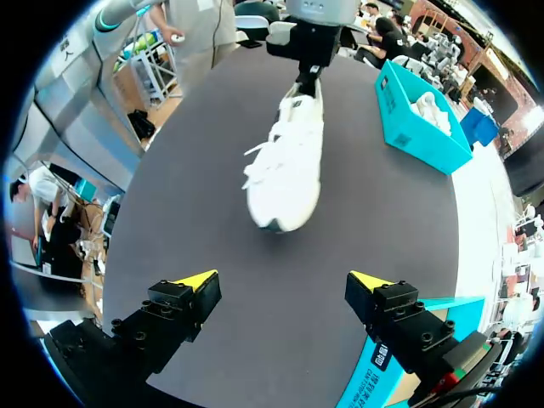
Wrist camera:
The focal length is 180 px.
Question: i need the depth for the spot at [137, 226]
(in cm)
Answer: 31.0 centimetres

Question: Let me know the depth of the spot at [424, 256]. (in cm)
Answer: 33.7 centimetres

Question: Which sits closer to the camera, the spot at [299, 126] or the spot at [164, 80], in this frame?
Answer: the spot at [299, 126]

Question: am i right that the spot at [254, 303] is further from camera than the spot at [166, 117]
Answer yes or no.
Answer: no

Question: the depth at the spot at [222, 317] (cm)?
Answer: 27.6 centimetres

